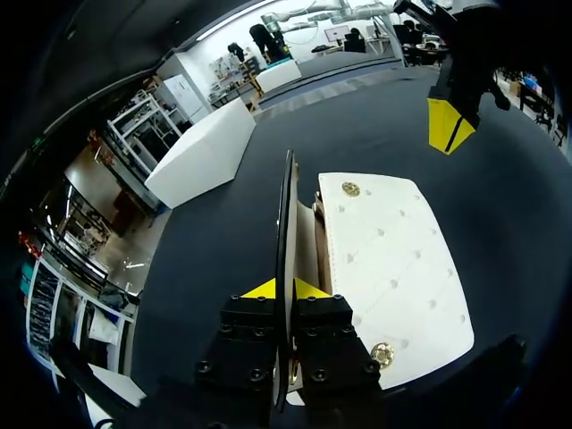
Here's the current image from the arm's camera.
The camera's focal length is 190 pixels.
the point at (416, 151) range from camera ... 10.8 inches
farthest of the point at (152, 245) and the point at (302, 299) ... The point at (152, 245)
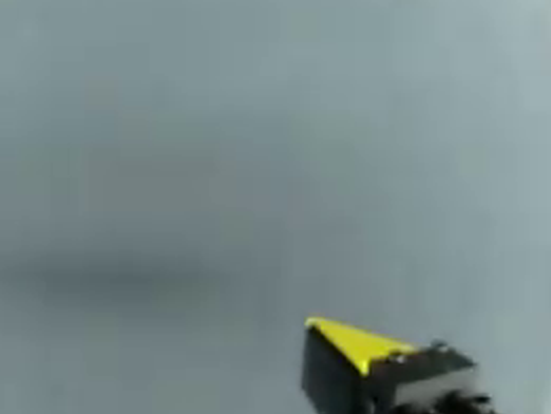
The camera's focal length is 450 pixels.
the point at (497, 311) range from camera ... 11.3 inches
farthest of the point at (463, 197) and the point at (22, 381) ... The point at (463, 197)
